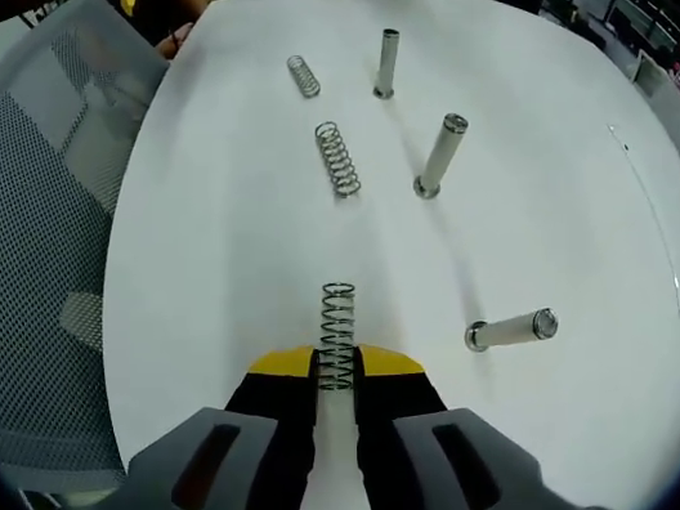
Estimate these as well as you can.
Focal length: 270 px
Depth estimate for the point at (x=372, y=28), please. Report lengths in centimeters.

24.0 cm

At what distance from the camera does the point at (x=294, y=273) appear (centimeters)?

14.0 cm

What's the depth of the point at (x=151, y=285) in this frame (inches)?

5.3 in

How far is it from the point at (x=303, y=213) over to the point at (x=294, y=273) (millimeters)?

36 mm

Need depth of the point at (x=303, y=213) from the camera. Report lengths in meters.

0.152 m

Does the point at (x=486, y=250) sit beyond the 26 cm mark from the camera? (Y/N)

N

